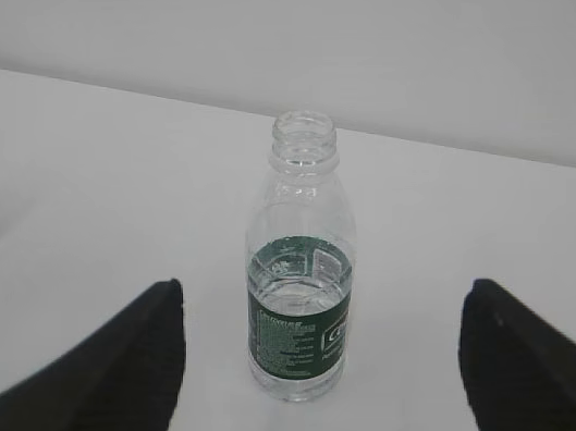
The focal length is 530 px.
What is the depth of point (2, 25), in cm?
62.5
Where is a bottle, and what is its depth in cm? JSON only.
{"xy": [302, 233], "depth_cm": 25.9}
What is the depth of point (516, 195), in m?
0.508
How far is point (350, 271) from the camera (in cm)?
28.5
